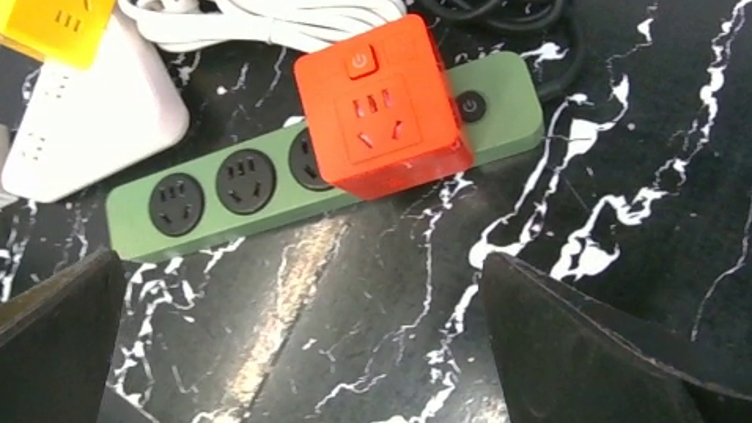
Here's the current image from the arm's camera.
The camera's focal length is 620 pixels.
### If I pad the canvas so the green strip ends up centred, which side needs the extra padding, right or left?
Left.

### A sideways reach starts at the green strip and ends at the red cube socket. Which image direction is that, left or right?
Right.

